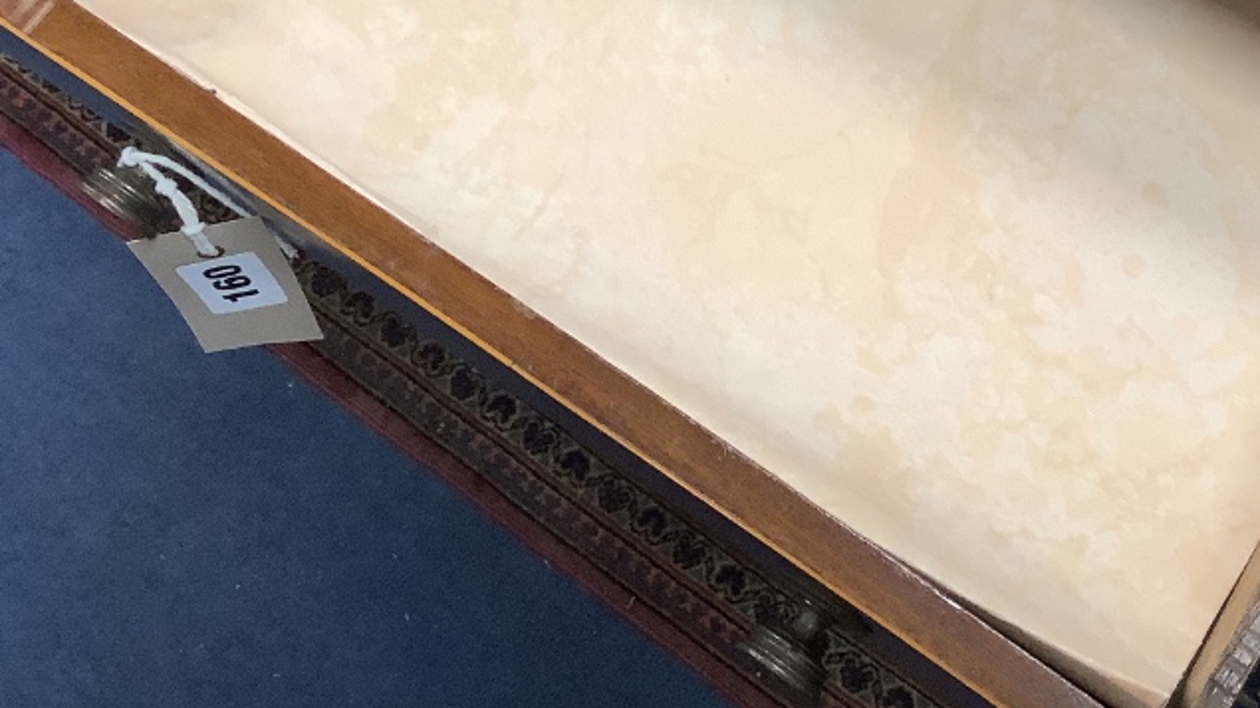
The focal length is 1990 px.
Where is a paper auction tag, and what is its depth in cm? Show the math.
Position in the image: (231, 286)
Edges: (127, 242), (322, 332)
Apparent size = √((322 - 127)² + (332 - 242)²) = 215 px
Real size ≈ 9.4 cm
Distance from the camera = focal length · real size / apparent size = 1990 · 9.4 / 215 = 87.0 cm
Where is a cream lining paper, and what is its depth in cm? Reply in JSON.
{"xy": [804, 70], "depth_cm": 87.1}
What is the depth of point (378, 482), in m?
1.042
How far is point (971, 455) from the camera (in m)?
0.808
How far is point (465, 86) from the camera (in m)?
0.861
